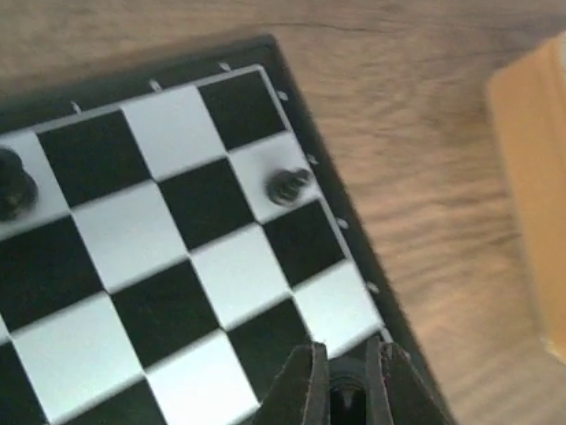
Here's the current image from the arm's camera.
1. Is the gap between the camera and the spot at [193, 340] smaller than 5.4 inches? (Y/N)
N
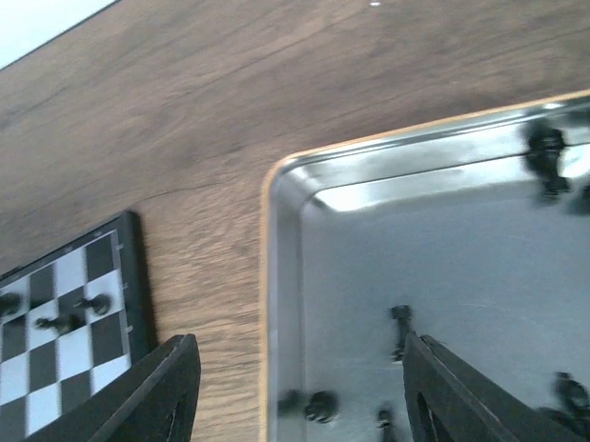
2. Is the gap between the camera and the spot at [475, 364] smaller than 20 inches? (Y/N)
Y
